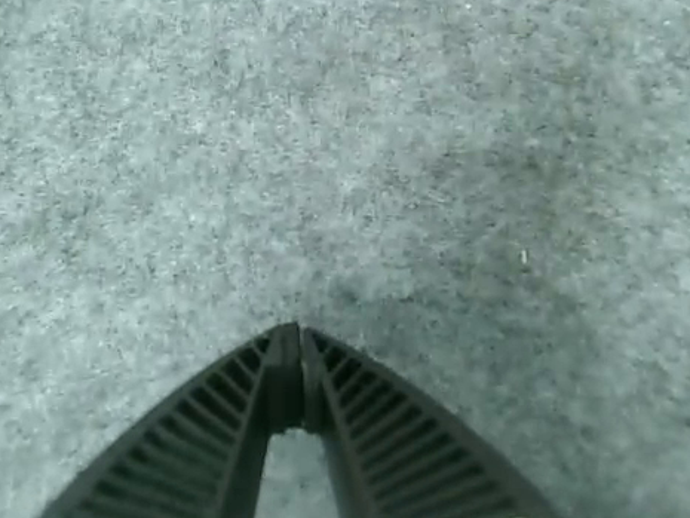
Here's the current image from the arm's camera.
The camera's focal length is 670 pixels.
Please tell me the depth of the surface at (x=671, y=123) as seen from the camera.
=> 16.8 centimetres
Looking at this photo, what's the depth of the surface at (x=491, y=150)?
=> 16.7 centimetres
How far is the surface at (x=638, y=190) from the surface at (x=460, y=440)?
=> 9.7 centimetres
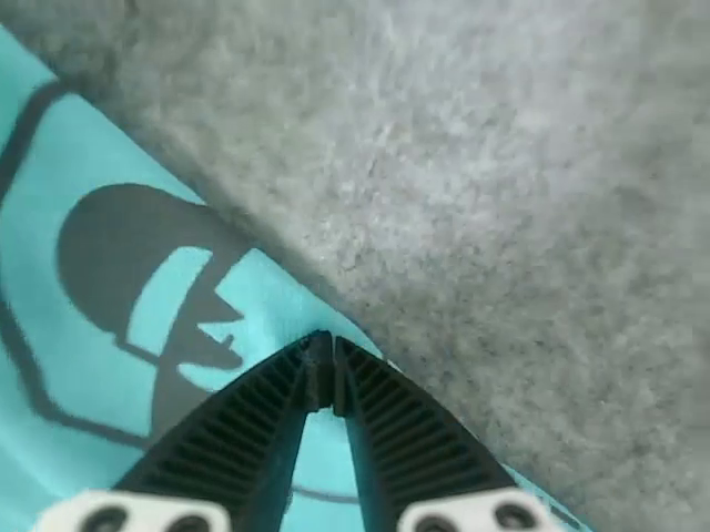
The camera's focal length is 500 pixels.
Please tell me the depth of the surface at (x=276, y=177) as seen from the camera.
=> 11.8 centimetres
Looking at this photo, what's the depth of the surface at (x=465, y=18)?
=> 11.1 centimetres
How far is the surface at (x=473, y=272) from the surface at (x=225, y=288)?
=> 6.2 centimetres
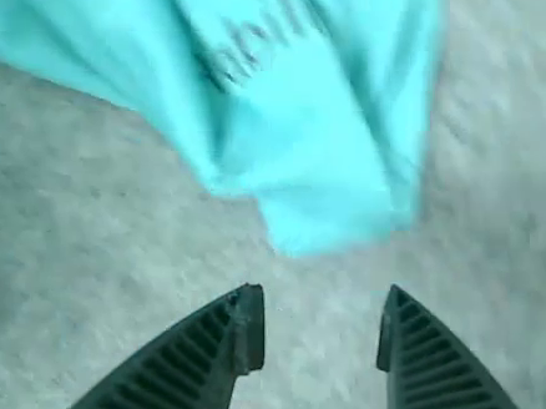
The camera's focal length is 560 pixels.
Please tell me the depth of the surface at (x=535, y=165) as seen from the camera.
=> 21.7 centimetres
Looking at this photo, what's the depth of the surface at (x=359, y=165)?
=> 21.0 centimetres
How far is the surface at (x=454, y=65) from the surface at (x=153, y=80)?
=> 11.0 centimetres
